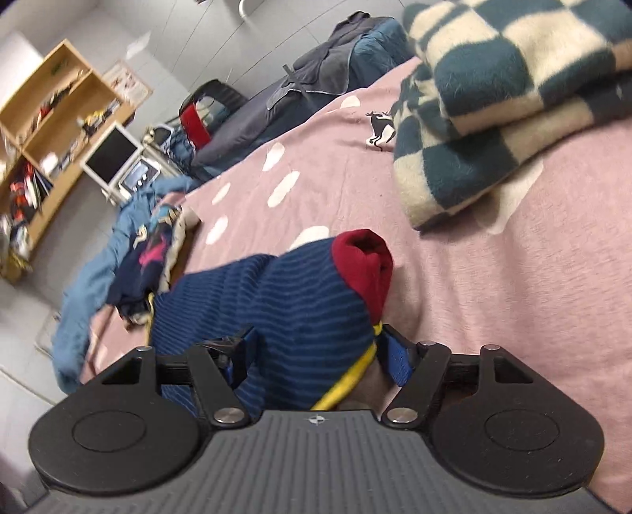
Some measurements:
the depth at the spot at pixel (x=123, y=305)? 53.7 cm
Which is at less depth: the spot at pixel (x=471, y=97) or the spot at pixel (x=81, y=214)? the spot at pixel (x=471, y=97)
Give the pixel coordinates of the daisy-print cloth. no daisy-print cloth visible
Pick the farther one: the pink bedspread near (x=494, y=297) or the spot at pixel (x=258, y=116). the spot at pixel (x=258, y=116)
